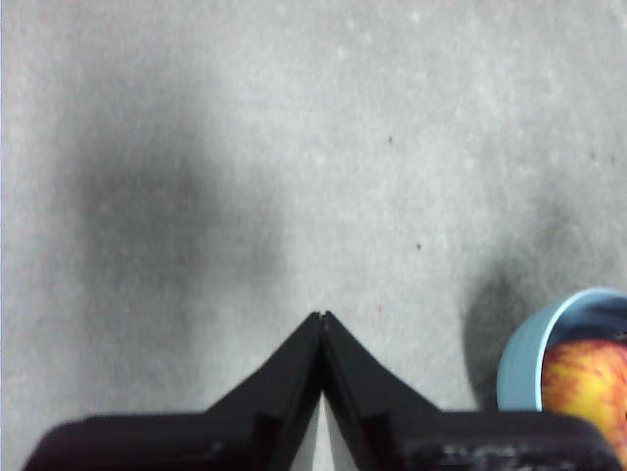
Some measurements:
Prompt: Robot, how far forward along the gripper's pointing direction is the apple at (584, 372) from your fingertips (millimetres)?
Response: Approximately 76 mm.

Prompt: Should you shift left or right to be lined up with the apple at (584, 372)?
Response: For the apple at (584, 372), it's right.

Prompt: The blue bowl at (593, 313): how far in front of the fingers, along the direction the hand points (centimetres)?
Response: About 12.0 cm, forward only.

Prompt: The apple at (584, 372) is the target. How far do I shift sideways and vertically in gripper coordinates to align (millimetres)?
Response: It's 135 mm right and 74 mm down in the gripper's frame.

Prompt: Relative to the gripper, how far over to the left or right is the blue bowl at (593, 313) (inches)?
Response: Around 6.4 in right.

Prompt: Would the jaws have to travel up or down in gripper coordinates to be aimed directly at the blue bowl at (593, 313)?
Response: Shift down.

